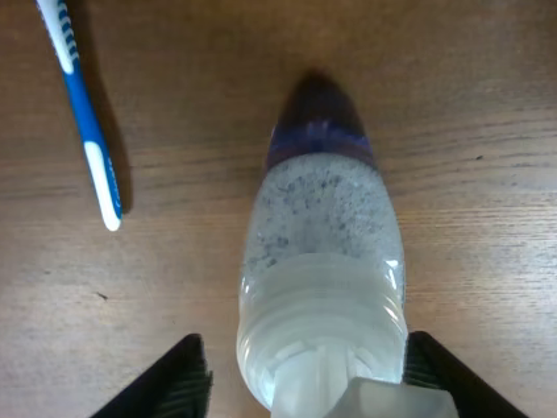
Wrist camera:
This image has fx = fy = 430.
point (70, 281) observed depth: 25.8 cm.
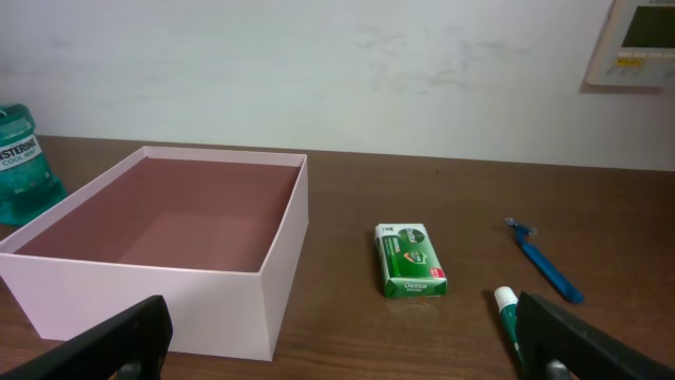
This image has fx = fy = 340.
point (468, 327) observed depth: 29.5 cm.
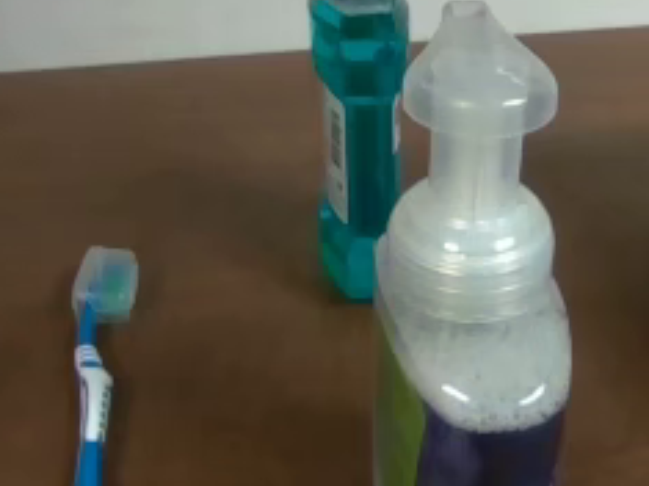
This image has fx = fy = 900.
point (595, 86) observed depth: 56.5 cm.
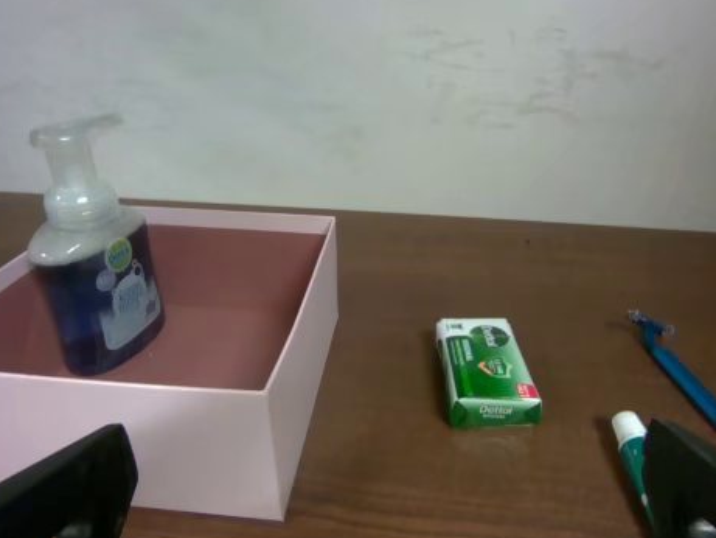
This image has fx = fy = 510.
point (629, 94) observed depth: 52.7 cm.
